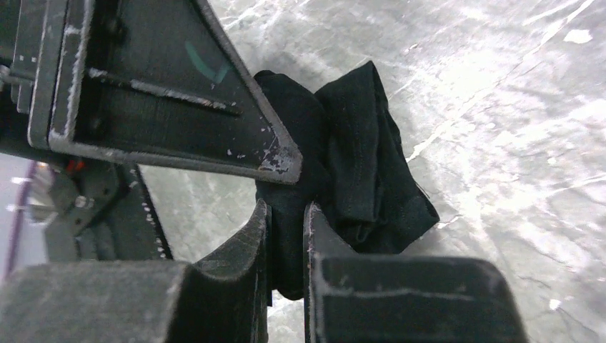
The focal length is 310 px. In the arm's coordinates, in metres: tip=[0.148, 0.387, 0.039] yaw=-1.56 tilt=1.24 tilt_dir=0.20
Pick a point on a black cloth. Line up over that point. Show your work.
Black cloth: at (356, 178)
Spot straight below the gripper: (323, 218)
Error right in the picture ≈ 0.028 m
Error up in the picture ≈ 0.014 m
Picture right, in the arm's axes = (cos(yaw), sin(yaw)) = (cos(-1.56), sin(-1.56)) = (0.011, -1.000)
Picture up, in the arm's axes = (-sin(yaw), cos(yaw)) = (1.000, 0.011)
Move = error right · picture right + error up · picture up = 0.028 · (0.011, -1.000) + 0.014 · (1.000, 0.011) = (0.014, -0.028) m
New position = tip + move = (0.148, 0.387) + (0.014, -0.028) = (0.162, 0.359) m
Length of the move = √(0.014² + (-0.028)²) = 0.031 m
Lined up to begin with (within 0.02 m)? 0.031 ≥ 0.02, so no
